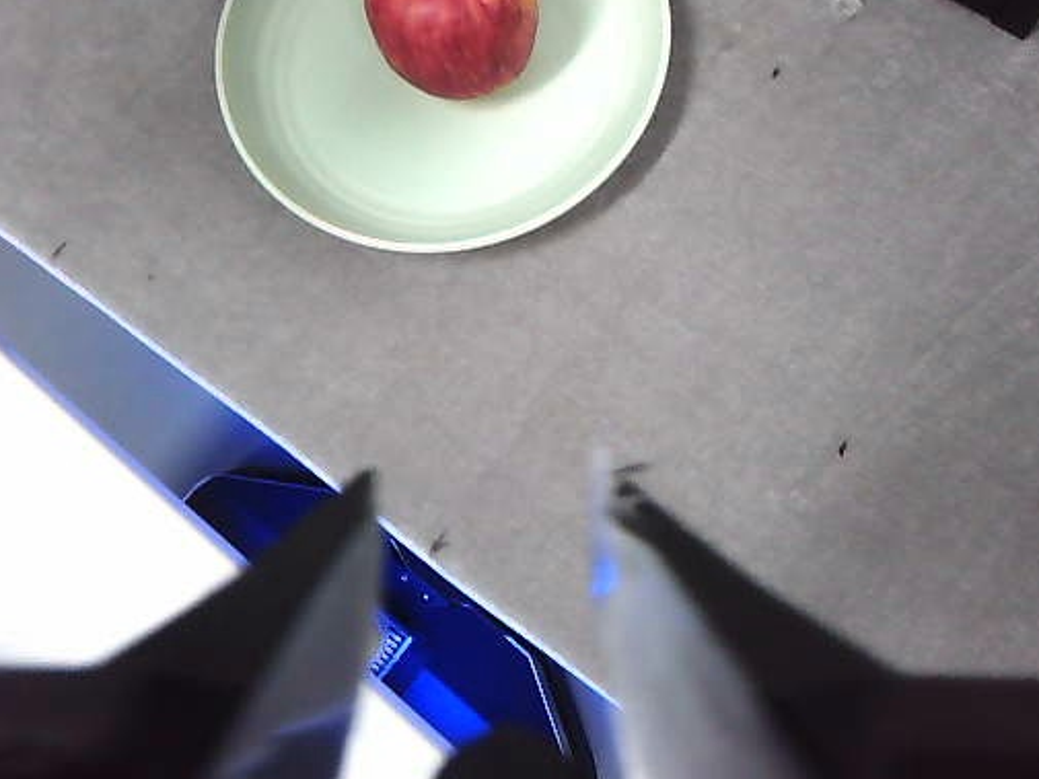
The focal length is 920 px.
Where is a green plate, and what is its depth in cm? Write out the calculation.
Location: (387, 165)
Edge pixels: (217, 48), (667, 48)
Span in the image = 667 - 217 = 450 px
True span ~ 19.9 cm
Depth = focal length * true span / span in the image = 920 * 19.9 / 450 = 40.7 cm
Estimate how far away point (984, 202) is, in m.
0.384
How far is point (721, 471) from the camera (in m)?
0.366
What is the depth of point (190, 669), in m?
0.078
